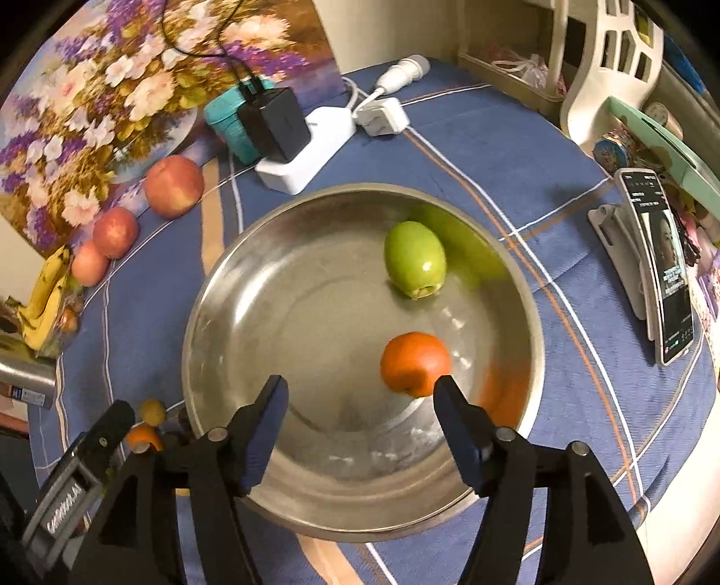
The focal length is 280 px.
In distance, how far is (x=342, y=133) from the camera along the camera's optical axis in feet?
0.82

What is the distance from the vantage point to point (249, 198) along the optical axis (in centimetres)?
25.7

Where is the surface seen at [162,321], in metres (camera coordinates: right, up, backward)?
(-0.195, -0.012, -0.224)

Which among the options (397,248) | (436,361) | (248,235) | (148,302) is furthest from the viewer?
(148,302)

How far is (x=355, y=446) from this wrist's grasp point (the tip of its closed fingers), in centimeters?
6.1

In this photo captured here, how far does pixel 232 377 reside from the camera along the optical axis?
18.8cm

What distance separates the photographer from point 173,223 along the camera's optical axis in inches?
10.76

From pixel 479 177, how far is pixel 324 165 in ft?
0.50

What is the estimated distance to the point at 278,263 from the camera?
0.700ft

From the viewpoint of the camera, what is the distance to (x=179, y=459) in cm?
6.2

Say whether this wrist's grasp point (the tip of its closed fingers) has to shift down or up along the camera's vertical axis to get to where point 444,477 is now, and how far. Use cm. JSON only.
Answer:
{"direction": "down", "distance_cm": 6.2}

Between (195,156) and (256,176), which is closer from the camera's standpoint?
(256,176)

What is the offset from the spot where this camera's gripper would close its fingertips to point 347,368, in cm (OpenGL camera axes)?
(-0.9, -0.3, -5.2)

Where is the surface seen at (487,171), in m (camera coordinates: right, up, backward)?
(0.120, 0.129, -0.215)

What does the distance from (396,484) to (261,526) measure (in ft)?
0.36

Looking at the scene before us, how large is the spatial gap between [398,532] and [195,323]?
0.19 metres

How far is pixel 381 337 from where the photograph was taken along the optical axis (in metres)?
0.18

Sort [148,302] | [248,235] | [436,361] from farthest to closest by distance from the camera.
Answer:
[148,302], [248,235], [436,361]

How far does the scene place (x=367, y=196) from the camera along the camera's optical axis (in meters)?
0.19

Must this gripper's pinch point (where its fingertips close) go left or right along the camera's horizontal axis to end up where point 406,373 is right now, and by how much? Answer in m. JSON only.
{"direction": "right", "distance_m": 0.023}

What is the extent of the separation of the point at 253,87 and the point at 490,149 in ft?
0.76

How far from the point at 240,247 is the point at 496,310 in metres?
0.19

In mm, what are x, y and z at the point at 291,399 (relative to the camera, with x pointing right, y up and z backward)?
(-46, -62, -180)

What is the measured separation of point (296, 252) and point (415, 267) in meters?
0.10

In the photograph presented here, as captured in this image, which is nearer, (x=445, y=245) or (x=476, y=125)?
(x=445, y=245)

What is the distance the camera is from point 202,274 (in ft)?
0.75
